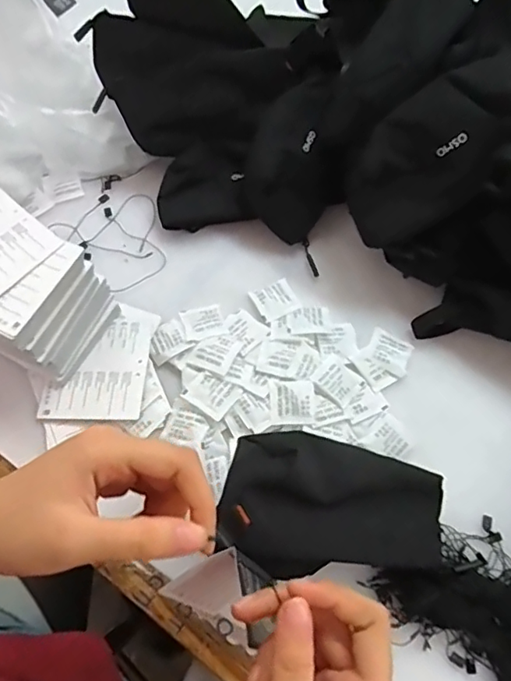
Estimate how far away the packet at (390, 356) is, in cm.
50.8
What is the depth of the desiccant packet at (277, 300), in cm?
52.7
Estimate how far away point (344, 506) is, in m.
0.37
